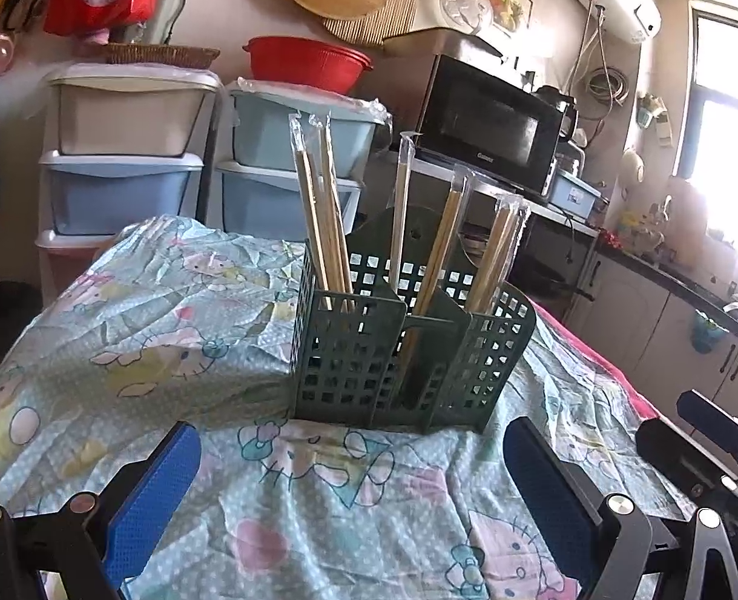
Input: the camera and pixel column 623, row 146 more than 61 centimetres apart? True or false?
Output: true
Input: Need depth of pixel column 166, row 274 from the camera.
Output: Its depth is about 42.7 centimetres.
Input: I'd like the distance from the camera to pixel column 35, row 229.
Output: Maybe 69.4 centimetres.
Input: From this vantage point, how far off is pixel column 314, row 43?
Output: Around 62.6 centimetres.
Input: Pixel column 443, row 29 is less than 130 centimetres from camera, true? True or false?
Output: true
